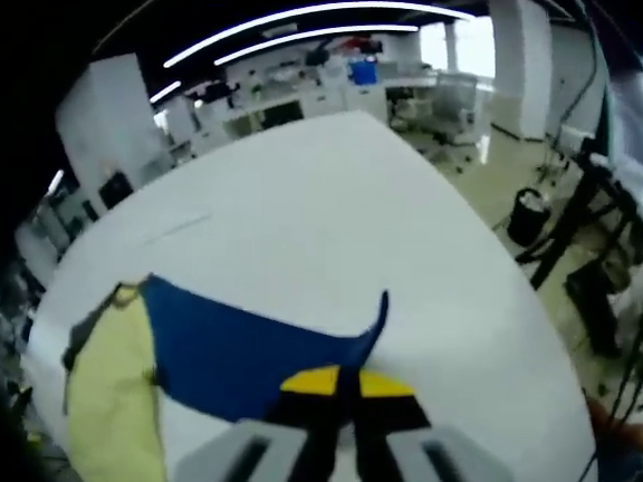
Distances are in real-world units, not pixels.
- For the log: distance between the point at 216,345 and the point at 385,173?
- They're about 38.0 cm apart.
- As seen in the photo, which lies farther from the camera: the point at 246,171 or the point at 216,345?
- Looks like the point at 246,171.
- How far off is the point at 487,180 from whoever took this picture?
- Estimated at 172.2 cm.
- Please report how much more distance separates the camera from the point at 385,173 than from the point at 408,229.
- By about 12.1 cm.
